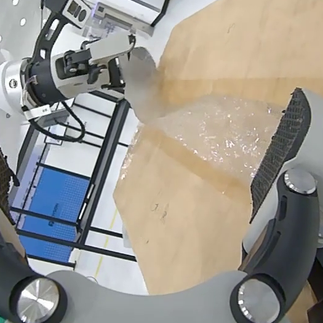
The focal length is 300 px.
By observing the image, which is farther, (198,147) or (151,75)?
(151,75)

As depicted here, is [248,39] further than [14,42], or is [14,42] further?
[14,42]

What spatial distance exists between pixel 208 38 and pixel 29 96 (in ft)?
0.71

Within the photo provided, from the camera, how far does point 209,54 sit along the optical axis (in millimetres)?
239

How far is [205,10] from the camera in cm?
27.0

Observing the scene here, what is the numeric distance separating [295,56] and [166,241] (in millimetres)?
155

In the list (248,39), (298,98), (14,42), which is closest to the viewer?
(298,98)

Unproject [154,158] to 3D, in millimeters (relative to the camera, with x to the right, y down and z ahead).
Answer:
(-12, -2, 307)

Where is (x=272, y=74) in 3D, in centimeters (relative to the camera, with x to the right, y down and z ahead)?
(5.9, -4.6, 15.7)

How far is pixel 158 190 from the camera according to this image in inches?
10.70

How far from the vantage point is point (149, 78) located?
0.34m

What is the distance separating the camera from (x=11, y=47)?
5.41 metres

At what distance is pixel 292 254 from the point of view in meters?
0.07

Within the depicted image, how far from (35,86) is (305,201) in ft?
1.09

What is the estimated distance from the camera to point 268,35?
16.6 cm

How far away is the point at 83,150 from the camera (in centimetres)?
364.1

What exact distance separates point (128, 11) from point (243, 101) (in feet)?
15.44

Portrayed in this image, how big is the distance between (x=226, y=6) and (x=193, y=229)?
175 mm

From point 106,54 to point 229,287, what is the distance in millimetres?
295

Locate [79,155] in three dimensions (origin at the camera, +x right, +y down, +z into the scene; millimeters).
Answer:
(-1023, -58, 3626)

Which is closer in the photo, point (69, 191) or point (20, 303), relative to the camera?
point (20, 303)

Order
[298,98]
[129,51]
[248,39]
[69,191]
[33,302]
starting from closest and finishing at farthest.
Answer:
[33,302] → [298,98] → [248,39] → [129,51] → [69,191]

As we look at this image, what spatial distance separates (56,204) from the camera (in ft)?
11.18
